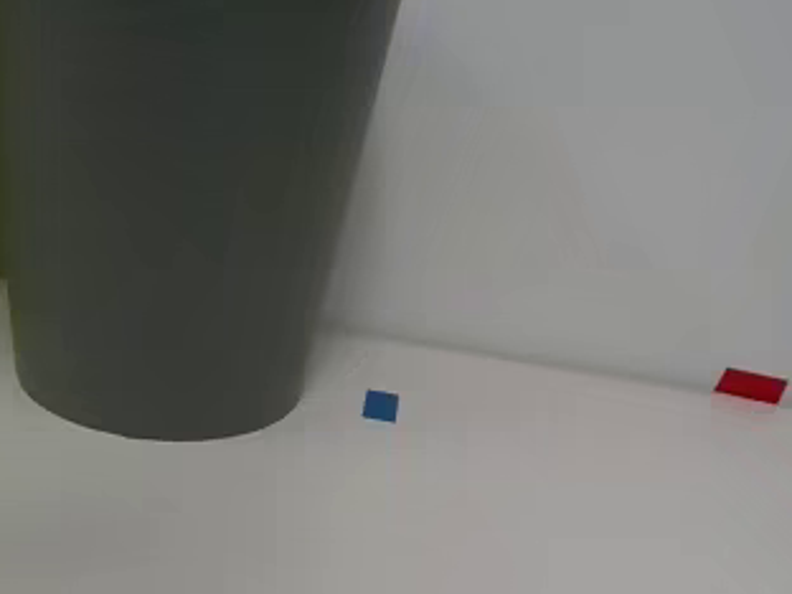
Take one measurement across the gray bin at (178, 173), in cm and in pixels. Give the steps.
Physical span ≈ 16.1 cm
Edges: (0, 161), (341, 214)
Span in pixels = sqrt((341 - 0)^2 + (214 - 161)^2) = 345 px
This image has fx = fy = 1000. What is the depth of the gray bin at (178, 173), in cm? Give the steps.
Depth = focal length * physical span / span in pixels = 1000 * 16.1 / 345 = 46.7 cm
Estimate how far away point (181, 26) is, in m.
0.393
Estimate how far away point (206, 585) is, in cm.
40.0
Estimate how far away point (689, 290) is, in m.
0.615
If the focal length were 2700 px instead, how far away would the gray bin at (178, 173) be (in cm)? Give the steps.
Depth = focal length * physical span / span in pixels = 2700 * 16.1 / 345 = 126.0 cm
